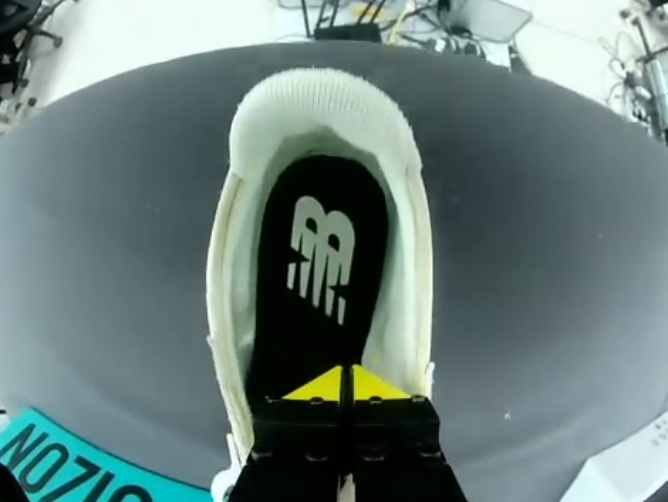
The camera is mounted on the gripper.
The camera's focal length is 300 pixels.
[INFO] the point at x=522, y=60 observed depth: 821 mm
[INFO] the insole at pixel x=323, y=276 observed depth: 126 mm
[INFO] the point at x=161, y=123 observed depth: 173 mm
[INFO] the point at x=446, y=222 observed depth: 175 mm
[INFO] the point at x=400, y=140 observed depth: 79 mm
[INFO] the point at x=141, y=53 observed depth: 880 mm
